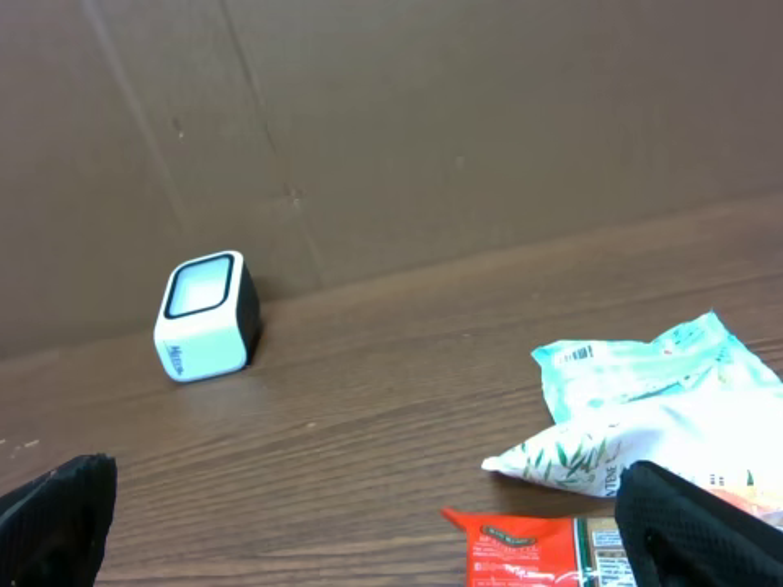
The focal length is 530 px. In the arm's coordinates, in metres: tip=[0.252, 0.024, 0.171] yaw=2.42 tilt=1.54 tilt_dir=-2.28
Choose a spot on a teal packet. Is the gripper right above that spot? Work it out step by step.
Teal packet: at (602, 374)
Going straight down, the gripper lands: below the image
Gap right in the image ≈ 0.110 m
Gap up in the image ≈ 0.213 m
Image right, in the arm's axes = (cos(yaw), sin(yaw)) = (cos(2.42), sin(2.42)) = (-0.751, 0.661)
Image up, in the arm's axes = (-sin(yaw), cos(yaw)) = (-0.661, -0.751)
Move = gap right · image right + gap up · image up = 0.110 · (-0.751, 0.661) + 0.213 · (-0.661, -0.751) = (-0.223, -0.087) m
Target = tip + move = (0.252, 0.024) + (-0.223, -0.087) = (0.029, -0.063) m
Distance to move = √((-0.223)² + (-0.087)²) = 0.239 m
Lined up (within 0.02 m)? 0.239 ≥ 0.02, so no
